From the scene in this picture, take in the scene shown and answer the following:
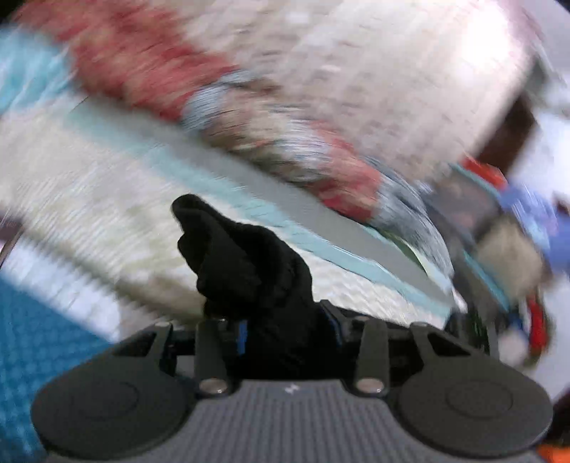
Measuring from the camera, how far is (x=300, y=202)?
2.159 ft

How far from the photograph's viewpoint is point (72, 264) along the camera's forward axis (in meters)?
0.17

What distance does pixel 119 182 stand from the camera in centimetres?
28.7

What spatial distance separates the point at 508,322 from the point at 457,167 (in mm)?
968

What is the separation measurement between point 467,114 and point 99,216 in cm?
184.0

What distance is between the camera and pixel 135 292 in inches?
7.59

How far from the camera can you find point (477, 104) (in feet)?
3.94

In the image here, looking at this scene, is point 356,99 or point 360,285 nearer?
point 360,285

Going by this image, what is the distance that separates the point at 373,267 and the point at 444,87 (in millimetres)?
1321

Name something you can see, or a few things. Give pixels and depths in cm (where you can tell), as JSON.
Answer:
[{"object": "black pants", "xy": [245, 263]}, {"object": "curtain", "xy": [392, 71], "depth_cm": 111.3}, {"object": "red patterned blanket", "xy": [142, 71], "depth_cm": 47.8}]

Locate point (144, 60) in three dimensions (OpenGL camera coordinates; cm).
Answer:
(-39.5, 49.1, -49.7)

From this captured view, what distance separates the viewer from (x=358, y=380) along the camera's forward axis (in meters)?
0.06

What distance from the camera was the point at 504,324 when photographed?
2.453 ft

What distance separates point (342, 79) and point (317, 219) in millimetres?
935

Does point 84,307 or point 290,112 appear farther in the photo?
point 290,112

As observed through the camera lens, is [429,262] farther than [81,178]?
Yes

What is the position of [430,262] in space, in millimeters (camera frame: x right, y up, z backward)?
(519, -68, -899)

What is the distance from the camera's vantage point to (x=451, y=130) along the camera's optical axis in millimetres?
1314
